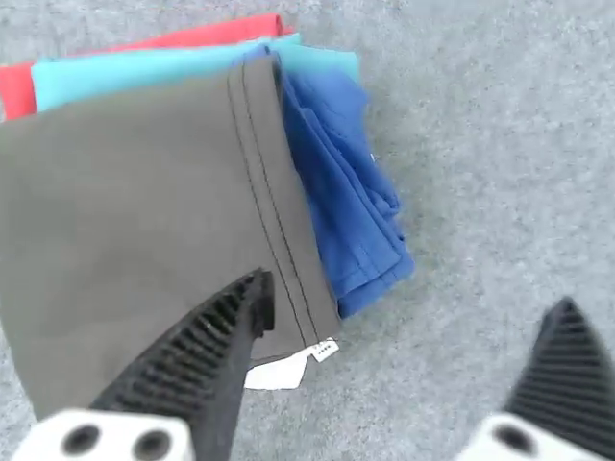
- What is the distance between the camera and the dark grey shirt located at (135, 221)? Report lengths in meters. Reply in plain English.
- The dark grey shirt located at (135, 221) has a depth from the camera of 0.190 m.
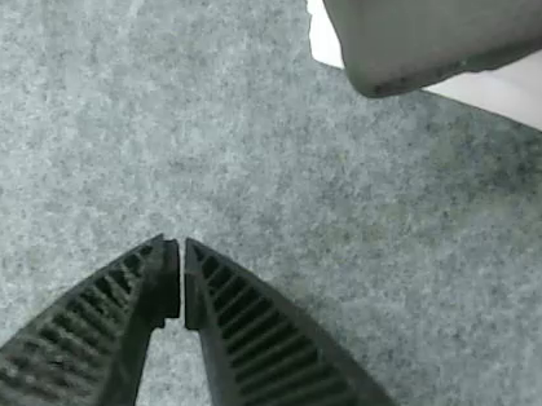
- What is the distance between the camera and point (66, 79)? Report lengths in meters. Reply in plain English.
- Point (66, 79) has a depth from the camera of 0.136 m.
